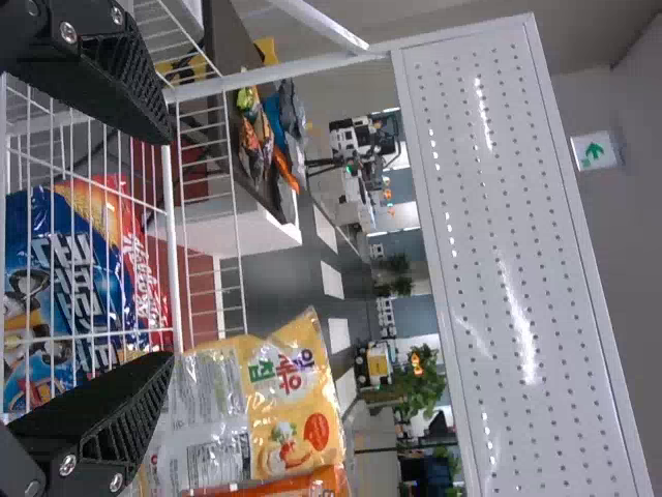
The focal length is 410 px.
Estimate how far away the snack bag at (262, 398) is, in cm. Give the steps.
Real size ≈ 18.6 cm
Opposite edges: (170, 415), (334, 386)
Size in the image = √((334 − 170)² + (415 − 386)²) = 167 px
Distance = focal length × real size ÷ size in the image = 410 × 18.6 ÷ 167 = 45.7 cm
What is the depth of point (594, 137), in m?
2.51
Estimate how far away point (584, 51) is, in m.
2.32
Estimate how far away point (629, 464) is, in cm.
43.2
